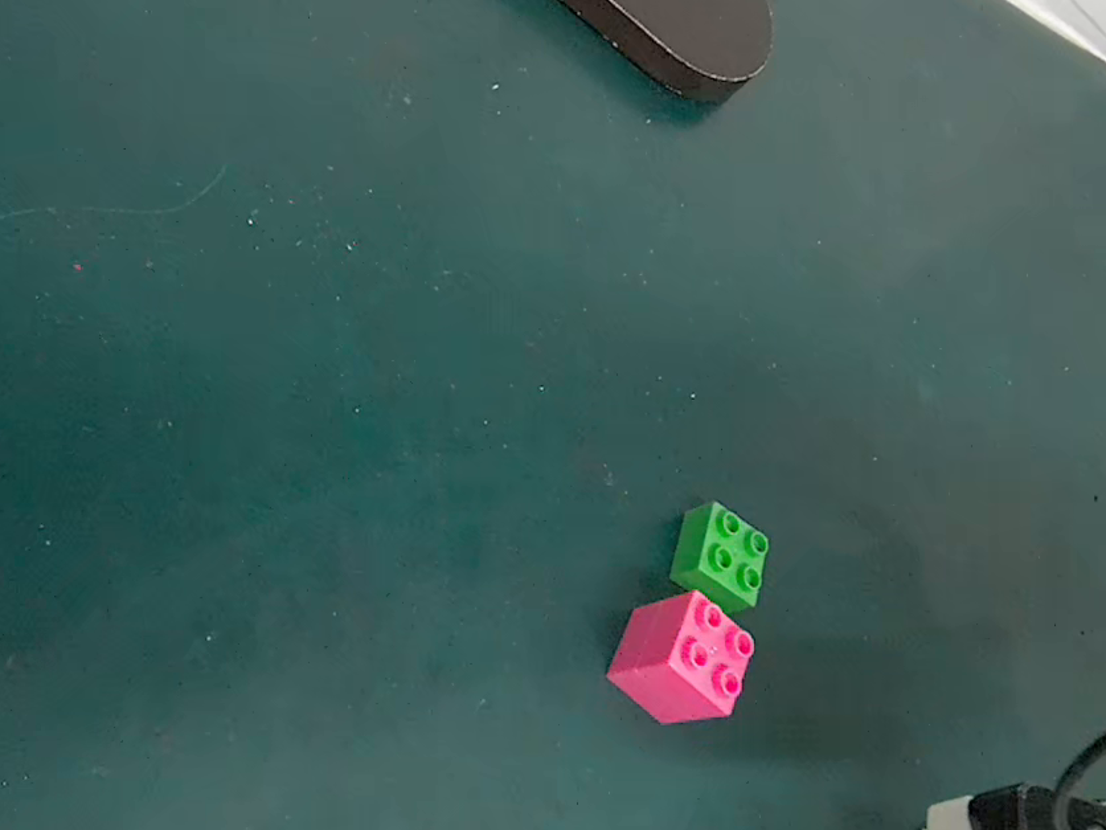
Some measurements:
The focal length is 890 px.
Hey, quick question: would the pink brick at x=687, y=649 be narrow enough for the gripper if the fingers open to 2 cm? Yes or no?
no
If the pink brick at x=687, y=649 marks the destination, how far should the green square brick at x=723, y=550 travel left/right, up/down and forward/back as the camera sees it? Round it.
left by 3 cm / down by 3 cm / back by 5 cm
